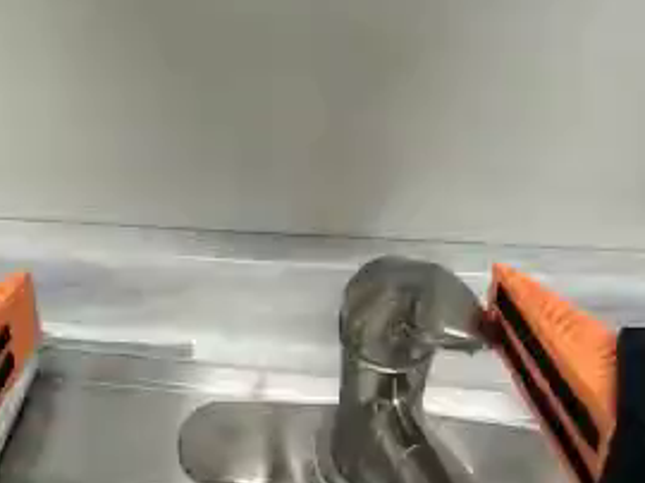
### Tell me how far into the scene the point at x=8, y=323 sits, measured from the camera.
16.1 cm from the camera.

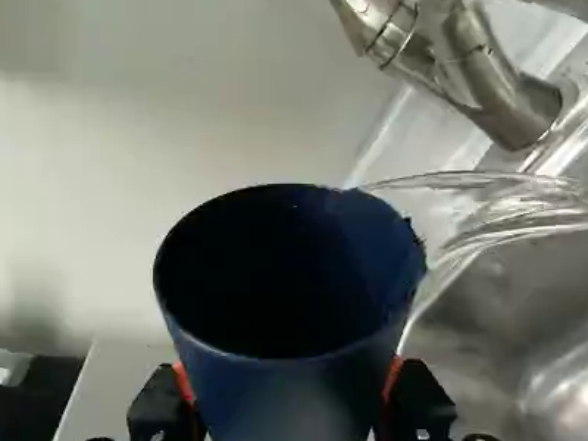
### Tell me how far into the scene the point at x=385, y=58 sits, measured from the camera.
28.7 cm from the camera.

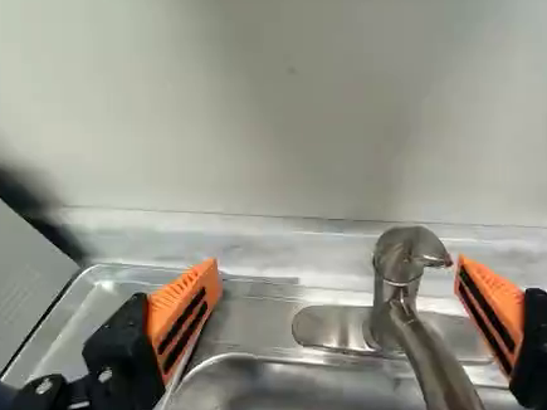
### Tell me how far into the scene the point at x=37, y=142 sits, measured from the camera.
44.9 cm from the camera.

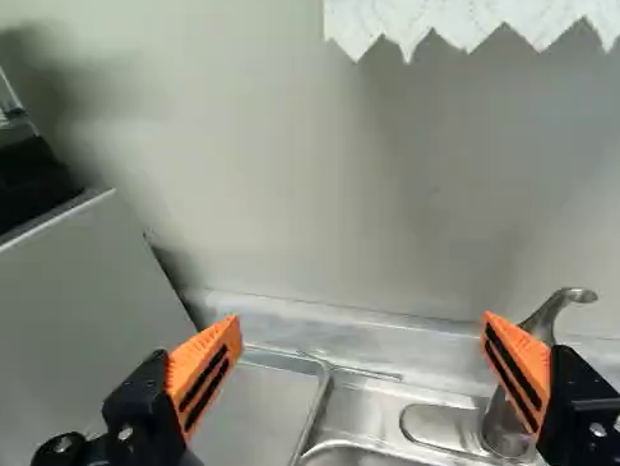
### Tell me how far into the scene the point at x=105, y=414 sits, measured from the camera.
10.9 cm from the camera.

